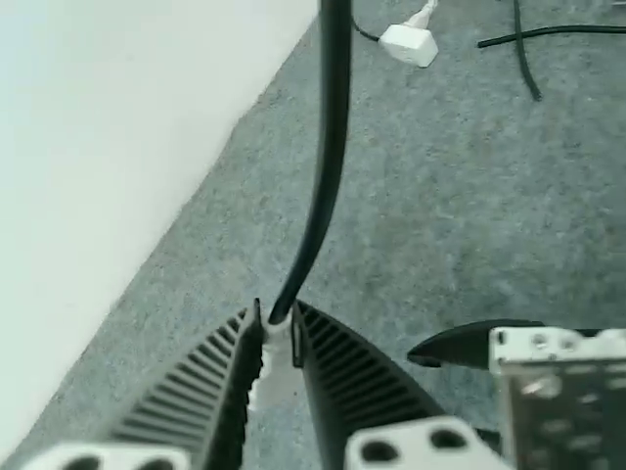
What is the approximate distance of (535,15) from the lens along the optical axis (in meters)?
0.35

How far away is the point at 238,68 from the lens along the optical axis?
479 mm

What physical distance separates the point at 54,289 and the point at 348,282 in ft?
0.96

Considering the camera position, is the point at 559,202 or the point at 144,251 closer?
the point at 559,202

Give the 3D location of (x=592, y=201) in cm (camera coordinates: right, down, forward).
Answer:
(17.6, -2.2, 27.8)

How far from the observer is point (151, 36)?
395 mm

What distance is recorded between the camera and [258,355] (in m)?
0.12

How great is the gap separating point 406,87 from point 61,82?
0.934 ft

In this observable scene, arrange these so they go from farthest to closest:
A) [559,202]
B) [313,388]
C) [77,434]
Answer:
[77,434]
[559,202]
[313,388]

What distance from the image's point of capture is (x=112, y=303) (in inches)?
18.43

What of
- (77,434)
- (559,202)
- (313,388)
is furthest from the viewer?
(77,434)

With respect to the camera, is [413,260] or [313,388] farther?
[413,260]

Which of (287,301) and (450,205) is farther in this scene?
(450,205)

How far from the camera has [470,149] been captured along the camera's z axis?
1.084 ft

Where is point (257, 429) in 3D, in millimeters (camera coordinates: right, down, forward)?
(-37, 135, 311)

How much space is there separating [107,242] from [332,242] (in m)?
0.24

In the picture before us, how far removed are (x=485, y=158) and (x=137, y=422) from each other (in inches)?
11.89

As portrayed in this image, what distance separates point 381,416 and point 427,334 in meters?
0.21

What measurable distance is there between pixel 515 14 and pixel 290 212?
24.2 cm

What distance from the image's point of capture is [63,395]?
0.43 m

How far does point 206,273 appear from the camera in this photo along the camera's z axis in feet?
1.32

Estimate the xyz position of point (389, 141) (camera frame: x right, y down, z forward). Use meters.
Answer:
(0.066, -0.079, 0.366)

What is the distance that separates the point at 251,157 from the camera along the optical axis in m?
0.44
